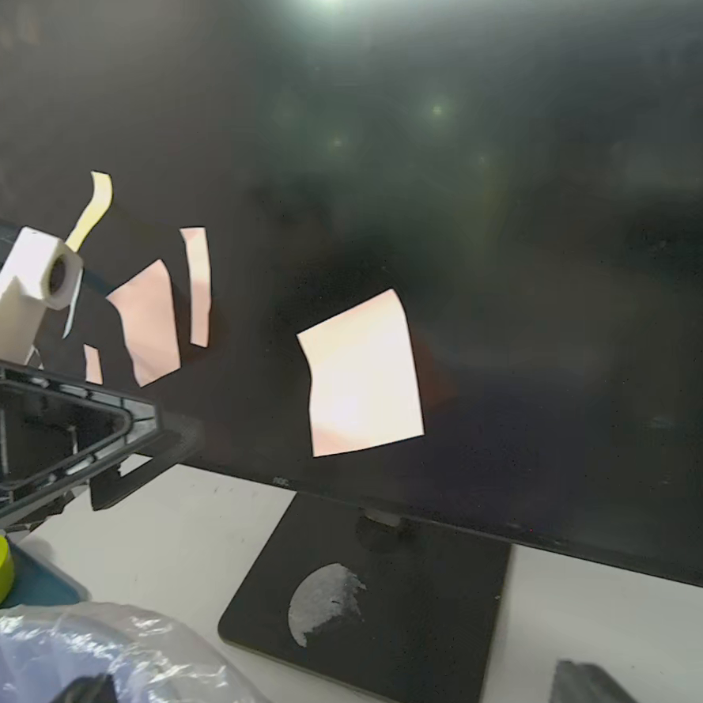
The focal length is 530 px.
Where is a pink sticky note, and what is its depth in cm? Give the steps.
Position in the image: (364, 392)
Endpoints: (347, 310), (370, 447)
Span in pixels = √((370 - 347)² + (447 - 310)²) = 139 px
True span ≈ 8.1 cm
Distance = focal length · true span / span in pixels = 530 · 8.1 / 139 = 30.9 cm
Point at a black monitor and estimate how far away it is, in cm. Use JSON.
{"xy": [601, 125], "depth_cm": 20.6}
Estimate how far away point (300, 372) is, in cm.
34.0
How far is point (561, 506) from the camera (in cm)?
27.1
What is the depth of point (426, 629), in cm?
45.2
